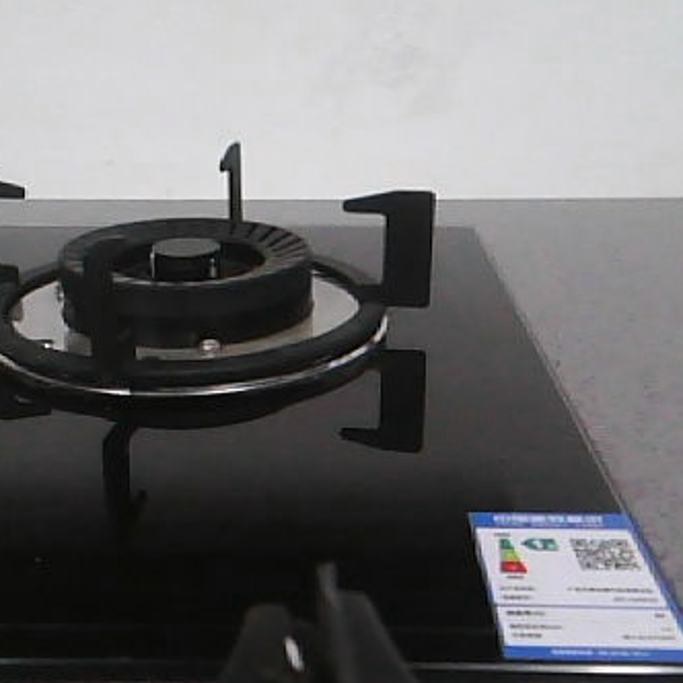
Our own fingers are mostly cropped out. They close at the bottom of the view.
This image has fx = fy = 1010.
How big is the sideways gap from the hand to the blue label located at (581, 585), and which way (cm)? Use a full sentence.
The lateral shift required before the jaws line up with the blue label located at (581, 585) is 7 centimetres right.
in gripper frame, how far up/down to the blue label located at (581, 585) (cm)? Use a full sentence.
The up/down offset of the blue label located at (581, 585) from the tool axis, in the end effector's frame, is 7 centimetres down.
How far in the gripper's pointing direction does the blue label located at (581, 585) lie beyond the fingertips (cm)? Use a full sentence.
For the fingertips to be even with the blue label located at (581, 585), the arm must advance 13 centimetres.
